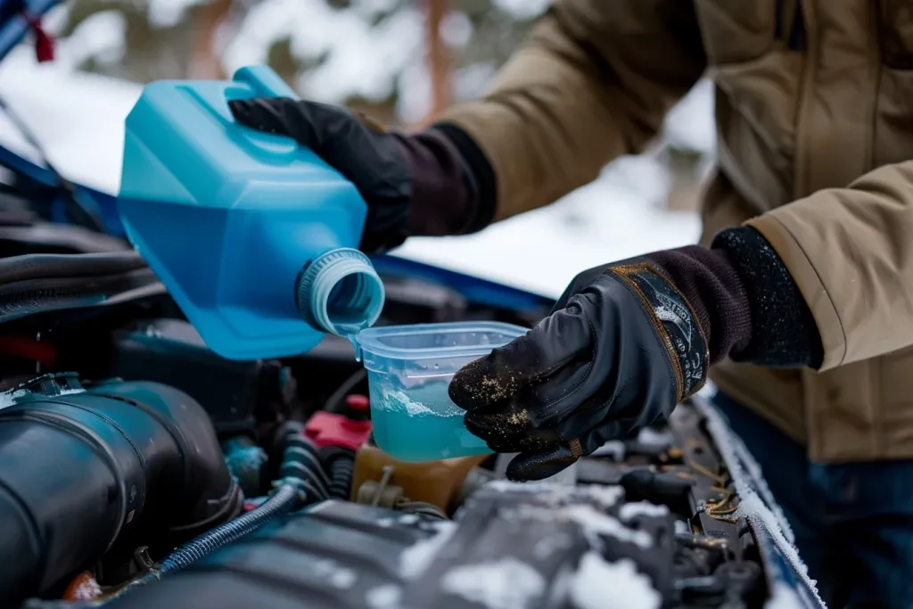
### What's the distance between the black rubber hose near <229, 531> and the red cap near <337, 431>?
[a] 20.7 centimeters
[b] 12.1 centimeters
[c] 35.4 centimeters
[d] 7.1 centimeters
[a] 20.7 centimeters

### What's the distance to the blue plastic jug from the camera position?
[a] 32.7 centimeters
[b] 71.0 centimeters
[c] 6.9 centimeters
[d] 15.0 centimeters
[b] 71.0 centimeters

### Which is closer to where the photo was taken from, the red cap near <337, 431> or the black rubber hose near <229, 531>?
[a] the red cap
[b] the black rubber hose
[b] the black rubber hose

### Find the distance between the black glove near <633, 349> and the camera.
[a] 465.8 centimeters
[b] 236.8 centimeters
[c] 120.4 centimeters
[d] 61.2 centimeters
[d] 61.2 centimeters

